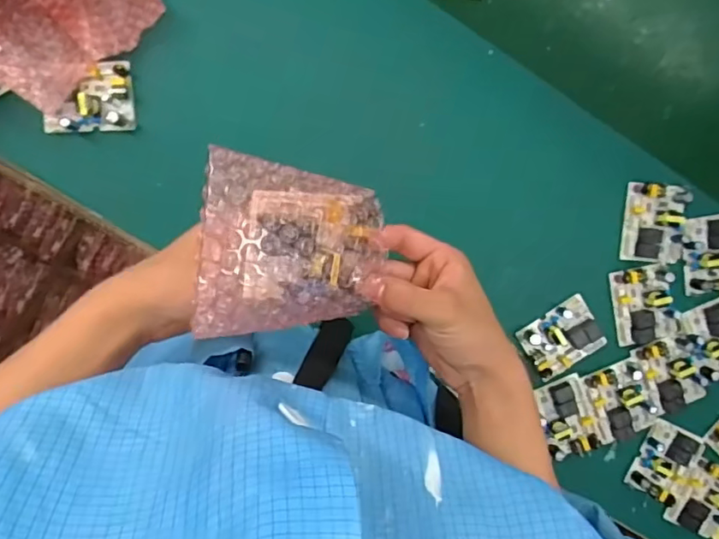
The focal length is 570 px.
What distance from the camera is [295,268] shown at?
1.054ft

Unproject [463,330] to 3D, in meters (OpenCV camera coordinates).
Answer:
(0.067, 0.039, 0.362)

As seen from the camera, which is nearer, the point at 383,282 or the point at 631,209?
the point at 383,282

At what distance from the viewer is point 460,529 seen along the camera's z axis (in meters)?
0.263

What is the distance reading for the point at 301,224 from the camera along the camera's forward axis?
31.9 cm

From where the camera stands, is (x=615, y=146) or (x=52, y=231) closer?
(x=615, y=146)

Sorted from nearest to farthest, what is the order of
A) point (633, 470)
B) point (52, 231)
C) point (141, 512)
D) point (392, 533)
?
point (141, 512)
point (392, 533)
point (633, 470)
point (52, 231)

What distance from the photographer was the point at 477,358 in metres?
0.370

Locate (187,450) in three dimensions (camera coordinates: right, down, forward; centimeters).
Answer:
(-7.8, 8.2, 26.2)

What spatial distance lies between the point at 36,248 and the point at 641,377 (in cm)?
83.2

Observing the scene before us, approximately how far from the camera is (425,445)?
1.000 feet

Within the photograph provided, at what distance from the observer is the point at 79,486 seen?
9.84 inches

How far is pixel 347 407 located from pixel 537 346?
31.4 centimetres

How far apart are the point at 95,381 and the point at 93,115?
0.334 meters

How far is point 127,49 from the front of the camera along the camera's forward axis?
0.540 metres

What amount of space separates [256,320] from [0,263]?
72.6cm

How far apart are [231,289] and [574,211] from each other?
423 mm

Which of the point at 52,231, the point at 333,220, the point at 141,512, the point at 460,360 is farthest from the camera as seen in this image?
the point at 52,231

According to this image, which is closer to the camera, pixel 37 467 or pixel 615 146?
pixel 37 467

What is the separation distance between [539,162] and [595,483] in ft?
1.183

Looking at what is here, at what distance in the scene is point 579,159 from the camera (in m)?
0.587

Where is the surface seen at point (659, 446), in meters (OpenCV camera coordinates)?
(0.329, 0.194, 0.604)

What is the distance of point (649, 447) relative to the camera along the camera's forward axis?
0.609 metres
